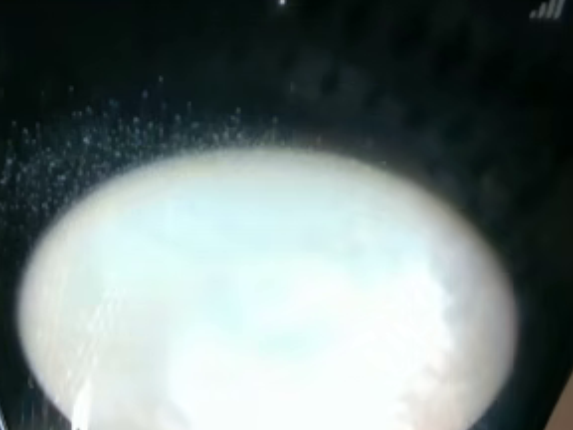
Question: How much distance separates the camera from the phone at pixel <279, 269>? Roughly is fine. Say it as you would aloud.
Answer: seven centimetres

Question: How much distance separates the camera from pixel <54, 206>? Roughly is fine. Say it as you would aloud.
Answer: seven centimetres

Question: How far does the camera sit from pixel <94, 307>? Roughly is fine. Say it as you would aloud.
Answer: seven centimetres

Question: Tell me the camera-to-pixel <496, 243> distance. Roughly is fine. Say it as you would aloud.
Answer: seven centimetres

